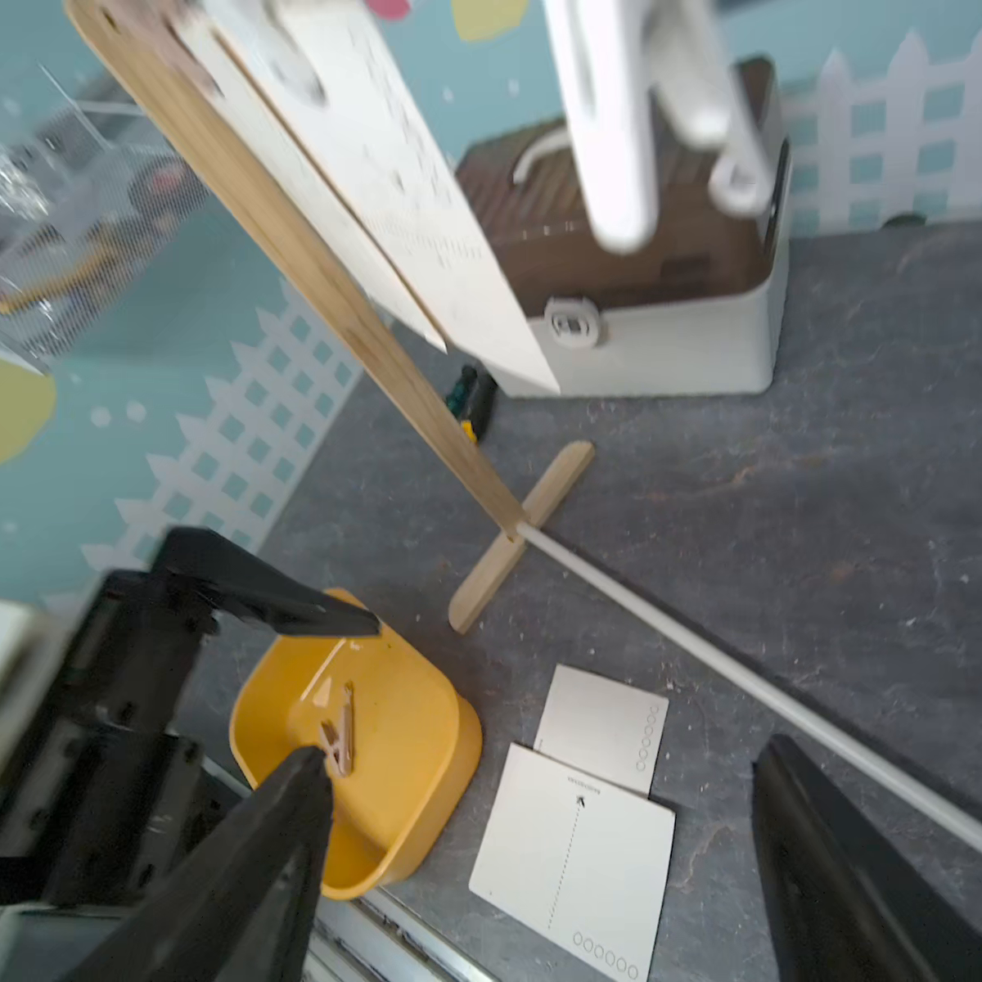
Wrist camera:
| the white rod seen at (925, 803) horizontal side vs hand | right |
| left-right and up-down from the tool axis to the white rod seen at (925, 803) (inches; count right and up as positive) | 9.0, -8.6 |
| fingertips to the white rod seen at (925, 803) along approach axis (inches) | 5.8 |
